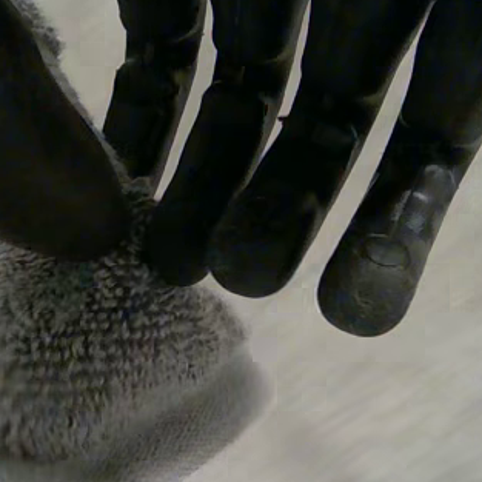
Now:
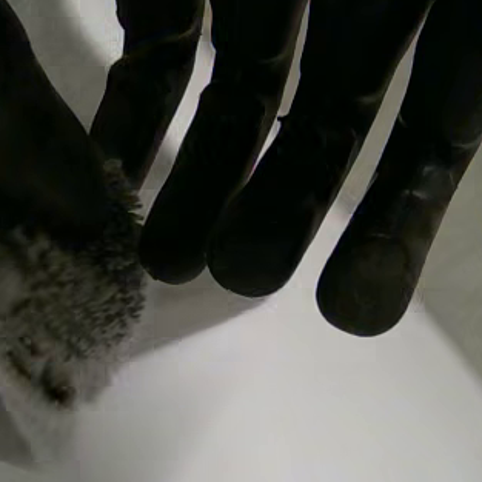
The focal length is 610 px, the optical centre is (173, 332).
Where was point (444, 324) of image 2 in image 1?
out of view
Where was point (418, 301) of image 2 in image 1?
out of view
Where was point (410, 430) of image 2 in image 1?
out of view
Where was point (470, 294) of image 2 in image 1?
out of view
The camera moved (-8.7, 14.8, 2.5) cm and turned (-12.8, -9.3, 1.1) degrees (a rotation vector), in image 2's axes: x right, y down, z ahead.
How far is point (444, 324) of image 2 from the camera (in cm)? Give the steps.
Same point in image 1: out of view, so can't triangulate
Estimated depth ~ 64.9 cm
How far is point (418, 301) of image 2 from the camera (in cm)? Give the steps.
Same point in image 1: out of view, so can't triangulate
Estimated depth ~ 65.2 cm
